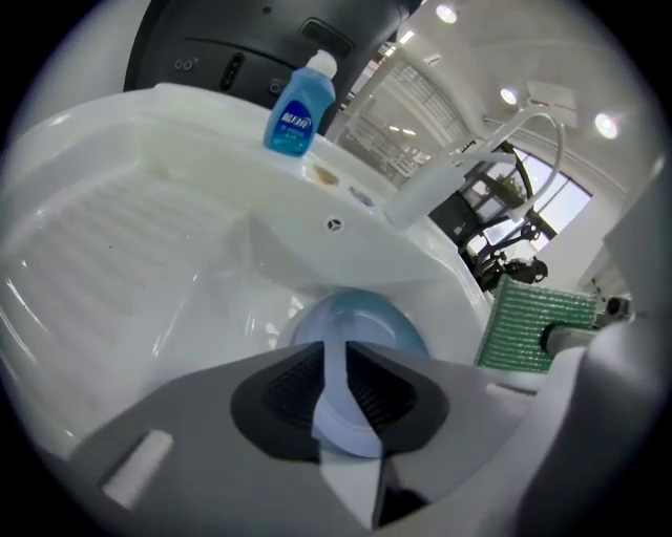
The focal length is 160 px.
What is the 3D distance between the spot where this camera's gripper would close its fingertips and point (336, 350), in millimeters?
124

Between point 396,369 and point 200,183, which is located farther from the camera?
point 200,183

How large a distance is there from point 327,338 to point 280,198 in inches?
7.53

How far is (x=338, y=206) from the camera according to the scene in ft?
0.560

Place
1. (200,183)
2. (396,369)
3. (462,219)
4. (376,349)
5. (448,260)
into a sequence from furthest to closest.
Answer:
1. (462,219)
2. (448,260)
3. (200,183)
4. (376,349)
5. (396,369)

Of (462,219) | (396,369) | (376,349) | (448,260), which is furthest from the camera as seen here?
(462,219)

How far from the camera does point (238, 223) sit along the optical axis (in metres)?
0.144

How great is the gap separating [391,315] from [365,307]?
0.190 ft

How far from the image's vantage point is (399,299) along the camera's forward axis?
321 millimetres

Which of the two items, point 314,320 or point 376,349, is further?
point 314,320

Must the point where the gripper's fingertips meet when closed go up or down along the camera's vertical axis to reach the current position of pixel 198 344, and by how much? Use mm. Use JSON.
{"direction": "down", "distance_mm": 25}

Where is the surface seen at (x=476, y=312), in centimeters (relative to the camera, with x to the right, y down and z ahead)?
(26.3, 8.6, 24.0)

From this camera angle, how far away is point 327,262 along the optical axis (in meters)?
0.227

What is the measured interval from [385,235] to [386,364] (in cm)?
17.2

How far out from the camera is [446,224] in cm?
75.2

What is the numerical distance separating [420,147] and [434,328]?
0.573 metres

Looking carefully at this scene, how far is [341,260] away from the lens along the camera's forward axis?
0.748ft

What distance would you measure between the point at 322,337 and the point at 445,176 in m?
0.268

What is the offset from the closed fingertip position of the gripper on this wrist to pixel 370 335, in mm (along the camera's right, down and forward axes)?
(47, 65, 150)

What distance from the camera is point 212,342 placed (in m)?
0.129

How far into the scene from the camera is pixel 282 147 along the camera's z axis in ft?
0.460

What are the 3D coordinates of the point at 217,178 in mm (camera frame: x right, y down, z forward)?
(-121, -89, 124)

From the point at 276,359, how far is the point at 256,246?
148mm

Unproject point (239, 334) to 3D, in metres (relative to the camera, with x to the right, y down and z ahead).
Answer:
(-0.112, 0.076, 0.154)

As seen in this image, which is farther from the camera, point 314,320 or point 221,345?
point 314,320

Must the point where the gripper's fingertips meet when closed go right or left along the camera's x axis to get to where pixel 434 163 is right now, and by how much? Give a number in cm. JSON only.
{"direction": "right", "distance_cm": 11.4}

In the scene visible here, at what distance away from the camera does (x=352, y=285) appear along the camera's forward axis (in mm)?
269
